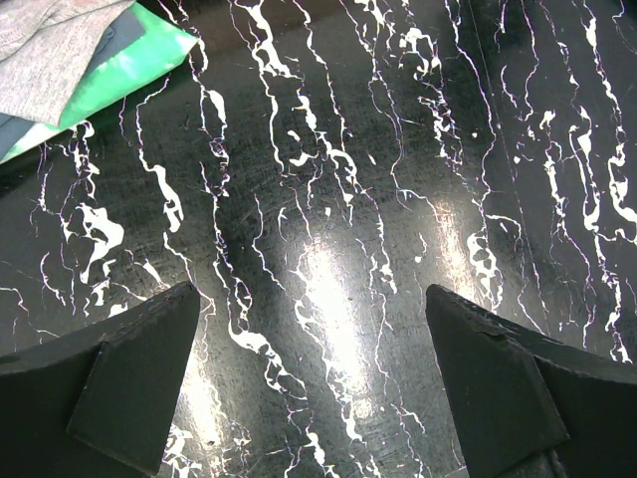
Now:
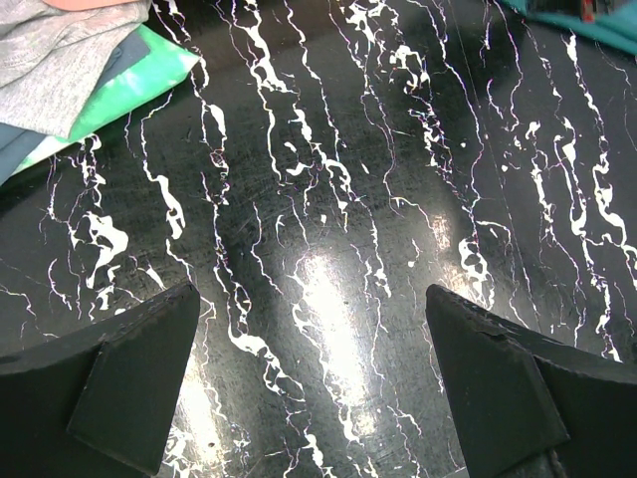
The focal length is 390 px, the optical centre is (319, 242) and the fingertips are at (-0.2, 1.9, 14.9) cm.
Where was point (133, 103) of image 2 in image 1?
[128, 87]
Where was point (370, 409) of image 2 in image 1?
[374, 408]
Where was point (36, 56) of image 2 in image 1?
[21, 36]
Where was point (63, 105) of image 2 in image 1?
[51, 89]
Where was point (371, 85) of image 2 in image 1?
[380, 70]
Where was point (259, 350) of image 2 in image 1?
[260, 347]
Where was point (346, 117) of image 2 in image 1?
[353, 104]
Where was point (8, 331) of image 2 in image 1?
[1, 327]
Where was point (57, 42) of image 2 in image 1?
[43, 20]
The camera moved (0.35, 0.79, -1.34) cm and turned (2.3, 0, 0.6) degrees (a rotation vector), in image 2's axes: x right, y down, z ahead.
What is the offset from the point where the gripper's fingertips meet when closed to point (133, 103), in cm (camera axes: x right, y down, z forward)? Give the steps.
Match in image 1: (128, 87)
Lens distortion: small
Without the rotation = (128, 87) rotated by (-2.3, 0, -0.6) degrees = (129, 107)
Disparity in x = 129 - 133 = -4 px, too small to triangulate
Depth by eye ~ 29.3 cm
Right of the camera ~ -14.2 cm
Down from the camera ~ -10.6 cm
From the fingertips = (right, down, depth) - fingertips = (-14.2, -10.6, 29.3) - (-0.2, 1.9, 14.9) = (-14.0, -12.5, 14.4) cm
Is that point where the fingertips would close? no
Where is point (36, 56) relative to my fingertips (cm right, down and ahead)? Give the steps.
Match in image 1: (21, 36)
Lens distortion: small, but the point shifts too little to triangulate reliably
Depth by eye ~ 25.1 cm
Right of the camera ~ -18.5 cm
Down from the camera ~ -12.2 cm
From the fingertips = (right, down, depth) - fingertips = (-18.5, -12.2, 25.1) - (-0.2, 1.9, 14.9) = (-18.3, -14.1, 10.2) cm
Is that point where the fingertips would close? no
